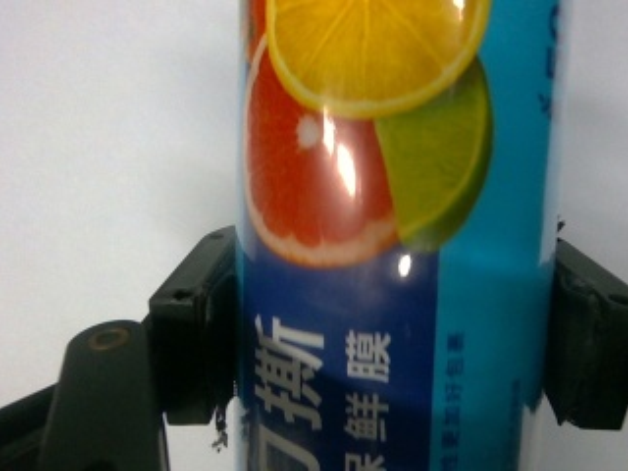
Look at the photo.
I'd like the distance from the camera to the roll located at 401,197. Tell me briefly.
Looks like 6.4 cm.
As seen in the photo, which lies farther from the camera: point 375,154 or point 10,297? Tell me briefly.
Farther: point 10,297
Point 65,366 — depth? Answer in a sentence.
The camera is 6.5 cm from point 65,366.
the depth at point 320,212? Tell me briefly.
6.7 cm.
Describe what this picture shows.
A black gripper has its jaws on either side of a shiny blue cylindrical package printed with citrus slices and Chinese writing, against a plain pale background.
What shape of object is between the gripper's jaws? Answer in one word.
Cylinder
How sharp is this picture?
It is a little soft and grainy, with bright glare spots on the shiny surface.
